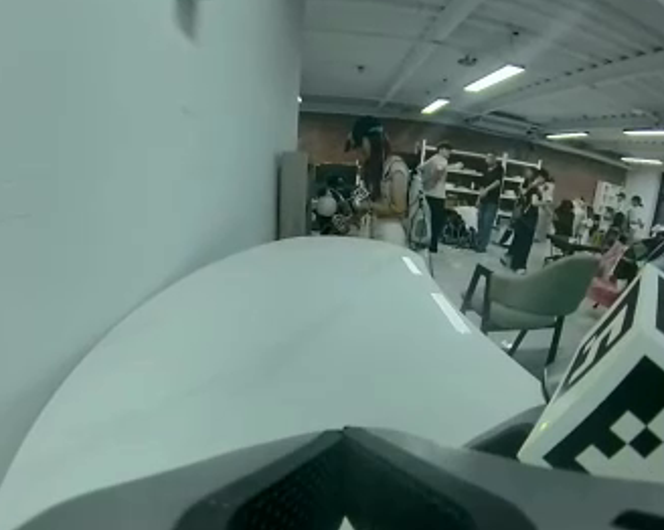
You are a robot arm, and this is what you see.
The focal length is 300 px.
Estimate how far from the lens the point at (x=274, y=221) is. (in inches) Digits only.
60.5
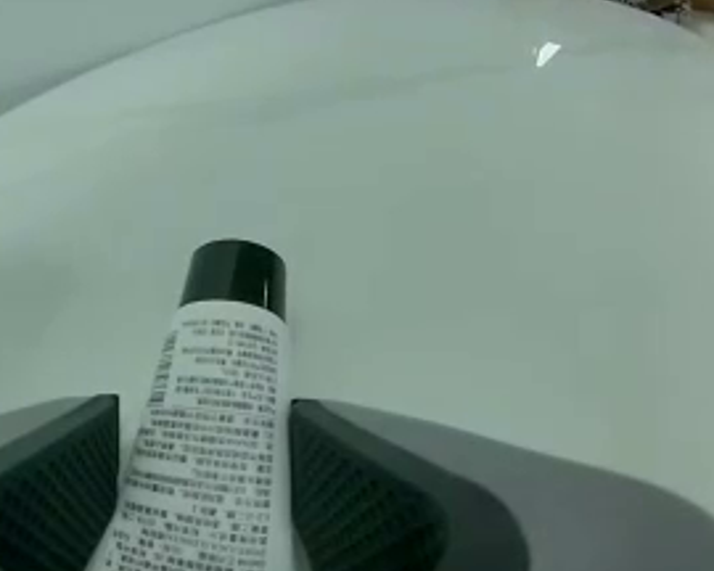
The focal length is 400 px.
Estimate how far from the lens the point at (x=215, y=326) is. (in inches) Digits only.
4.1
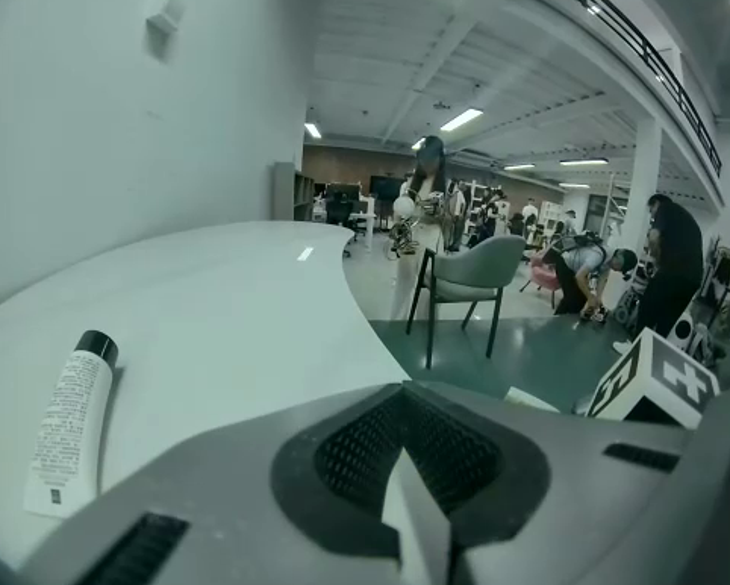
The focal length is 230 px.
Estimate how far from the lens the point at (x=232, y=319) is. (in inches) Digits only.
8.8
